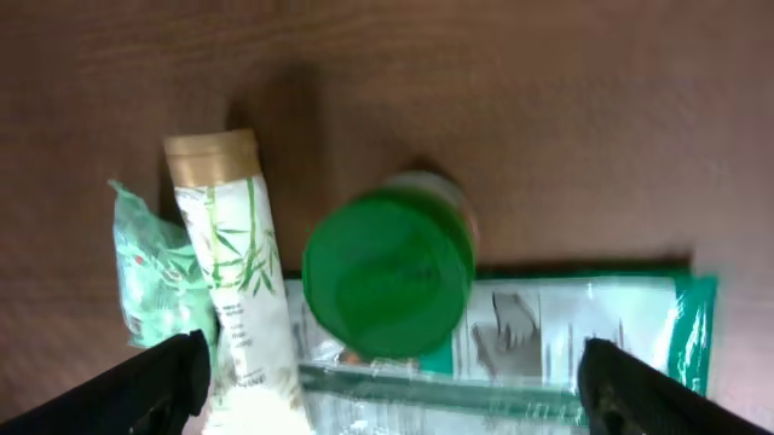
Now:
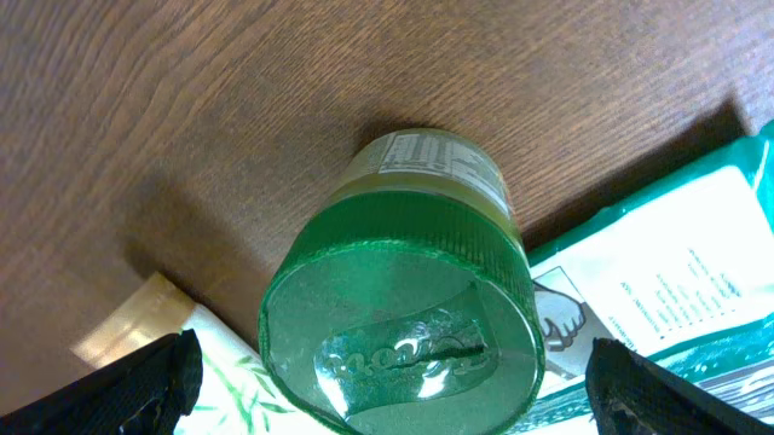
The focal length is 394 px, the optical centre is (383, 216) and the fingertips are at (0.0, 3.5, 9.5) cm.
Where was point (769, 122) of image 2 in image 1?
[704, 274]
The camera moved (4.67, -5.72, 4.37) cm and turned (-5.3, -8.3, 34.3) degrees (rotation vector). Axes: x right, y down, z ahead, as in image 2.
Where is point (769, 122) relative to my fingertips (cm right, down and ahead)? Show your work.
Same point in image 1: (704, 274)
Lens distortion: small
Without the rotation = (704, 274) rotated by (5.3, 8.3, -34.3) degrees = (776, 6)
Shift in y = 6 - 122 = -116 px
Pixels from centre = 6 - 216 = -210 px
Depth = (focal length * move down - pixels from centre * move ahead) / shift = (394 * (-5.72) - (-210) * 4.37) / (-116) = (-2253.68 - (-917.7)) / (-116) = -1335.98 / (-116) = 11.5 cm
Right of the camera = (x - centre x) * depth / focal length = (769 - 383) * 11.5 / 394 = 11.3 cm
Down from the camera = (y - centre y) * depth / focal length = (122 - 216) * 11.5 / 394 = -2.7 cm
Offset = (right, down, depth) - fingertips = (11.3, -2.7, 11.5) - (0.0, 3.5, 9.5) = (11.3, -6.2, 2.0) cm
Between the fingers? no
